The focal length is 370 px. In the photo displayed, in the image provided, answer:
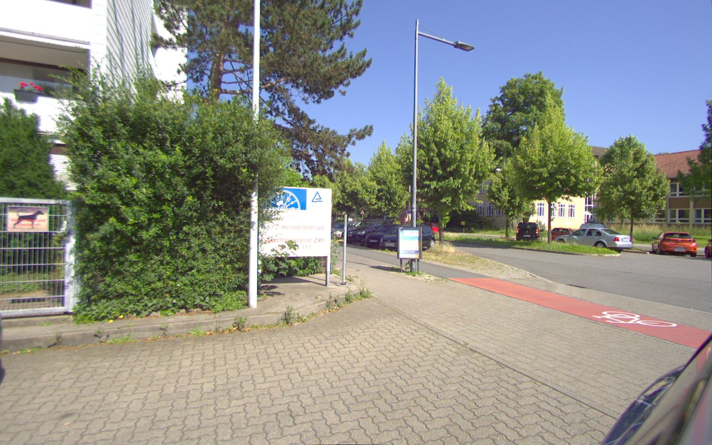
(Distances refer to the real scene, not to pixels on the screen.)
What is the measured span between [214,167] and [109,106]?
1.37 m

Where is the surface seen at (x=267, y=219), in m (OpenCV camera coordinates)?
(-1.38, 0.02, 6.08)

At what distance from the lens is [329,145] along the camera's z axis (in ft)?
48.7

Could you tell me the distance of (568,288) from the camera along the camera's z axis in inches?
383

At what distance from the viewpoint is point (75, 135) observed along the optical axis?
4385 millimetres

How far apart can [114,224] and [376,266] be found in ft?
28.4

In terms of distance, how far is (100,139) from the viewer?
14.9 feet

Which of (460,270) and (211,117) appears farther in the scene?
(460,270)

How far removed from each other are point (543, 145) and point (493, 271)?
40.1 ft

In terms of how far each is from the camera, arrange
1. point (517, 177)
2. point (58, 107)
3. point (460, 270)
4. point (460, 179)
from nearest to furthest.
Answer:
point (58, 107) < point (460, 270) < point (460, 179) < point (517, 177)

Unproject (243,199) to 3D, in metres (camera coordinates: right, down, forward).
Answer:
(-1.57, -0.27, 5.36)

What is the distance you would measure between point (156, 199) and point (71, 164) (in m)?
0.97

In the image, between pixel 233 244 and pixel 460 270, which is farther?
pixel 460 270

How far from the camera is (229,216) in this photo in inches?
213

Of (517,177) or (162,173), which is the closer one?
(162,173)

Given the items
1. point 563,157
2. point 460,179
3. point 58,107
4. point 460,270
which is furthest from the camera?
point 563,157

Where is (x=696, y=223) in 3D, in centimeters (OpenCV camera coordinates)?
(4657, 73, 4960)

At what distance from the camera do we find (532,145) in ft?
70.6

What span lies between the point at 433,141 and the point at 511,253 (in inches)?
298

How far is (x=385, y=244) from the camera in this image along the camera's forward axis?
770 inches

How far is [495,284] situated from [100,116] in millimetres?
8817

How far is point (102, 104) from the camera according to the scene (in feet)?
14.6

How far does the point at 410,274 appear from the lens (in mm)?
10660
